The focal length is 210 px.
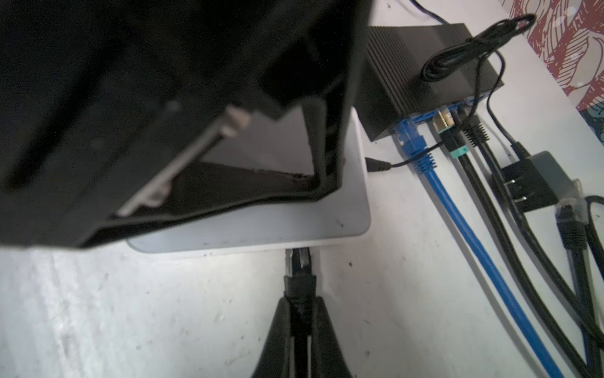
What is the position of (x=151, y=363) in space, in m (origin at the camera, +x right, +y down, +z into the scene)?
(-0.056, 0.062, 0.079)

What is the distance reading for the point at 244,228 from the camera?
0.287 feet

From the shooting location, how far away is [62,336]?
0.074 m

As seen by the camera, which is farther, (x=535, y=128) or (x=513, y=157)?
(x=535, y=128)

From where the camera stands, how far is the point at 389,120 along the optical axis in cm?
13.2

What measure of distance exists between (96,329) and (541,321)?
0.854ft

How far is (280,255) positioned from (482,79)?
0.681 ft

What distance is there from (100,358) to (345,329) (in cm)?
9.9

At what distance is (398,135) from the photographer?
14.5 centimetres

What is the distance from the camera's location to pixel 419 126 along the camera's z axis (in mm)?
172

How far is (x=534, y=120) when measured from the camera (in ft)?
0.795

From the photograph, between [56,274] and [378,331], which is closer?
[56,274]

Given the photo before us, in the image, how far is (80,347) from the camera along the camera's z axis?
0.075m

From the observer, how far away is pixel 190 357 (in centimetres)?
8.4

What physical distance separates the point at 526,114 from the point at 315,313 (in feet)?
1.052

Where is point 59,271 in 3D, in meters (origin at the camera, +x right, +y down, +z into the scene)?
(-0.090, 0.030, 0.079)

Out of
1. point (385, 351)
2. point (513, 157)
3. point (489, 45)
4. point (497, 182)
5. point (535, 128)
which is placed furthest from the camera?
point (535, 128)

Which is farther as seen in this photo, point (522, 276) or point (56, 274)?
point (522, 276)

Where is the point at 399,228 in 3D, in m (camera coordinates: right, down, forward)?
(0.063, 0.025, 0.135)

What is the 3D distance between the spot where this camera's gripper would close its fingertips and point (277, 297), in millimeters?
11

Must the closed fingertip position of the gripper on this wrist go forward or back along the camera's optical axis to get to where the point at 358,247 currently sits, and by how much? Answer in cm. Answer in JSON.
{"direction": "forward", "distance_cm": 2.7}

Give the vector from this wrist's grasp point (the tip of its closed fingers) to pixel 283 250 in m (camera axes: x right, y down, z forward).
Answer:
(-0.007, -0.020, 0.013)

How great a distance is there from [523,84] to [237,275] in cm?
38.0

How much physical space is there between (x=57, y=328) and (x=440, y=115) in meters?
0.230

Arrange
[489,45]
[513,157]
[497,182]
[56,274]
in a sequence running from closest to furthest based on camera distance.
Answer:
[56,274], [489,45], [497,182], [513,157]

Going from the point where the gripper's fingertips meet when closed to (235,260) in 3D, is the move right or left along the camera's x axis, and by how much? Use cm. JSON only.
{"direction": "left", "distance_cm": 3.0}

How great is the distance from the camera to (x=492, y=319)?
0.137m
